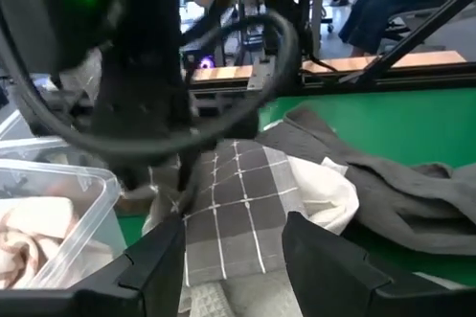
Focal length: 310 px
- What's the along-axis gap between the gripper tips and the grey towel near (x=432, y=205)?
a. 18.2 cm b. 25.7 cm
- a. 18.2 cm
- Tell me whether the grey towel near (x=432, y=205) sits left of the fingers.
a. No b. Yes
- a. No
